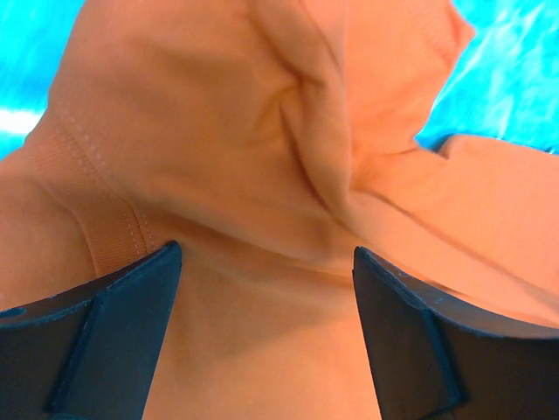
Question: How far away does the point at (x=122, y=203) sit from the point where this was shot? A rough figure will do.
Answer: approximately 5in

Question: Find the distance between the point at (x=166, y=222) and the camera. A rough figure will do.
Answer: approximately 6in

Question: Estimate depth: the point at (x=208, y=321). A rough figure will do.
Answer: approximately 6in

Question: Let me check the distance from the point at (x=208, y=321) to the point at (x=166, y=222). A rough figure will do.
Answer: approximately 2in

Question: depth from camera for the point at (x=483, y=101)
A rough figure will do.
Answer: approximately 8in

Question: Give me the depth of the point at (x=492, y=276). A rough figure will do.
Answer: approximately 10in

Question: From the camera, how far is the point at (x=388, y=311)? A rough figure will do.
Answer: approximately 4in

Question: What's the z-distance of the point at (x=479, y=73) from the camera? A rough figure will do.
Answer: approximately 8in

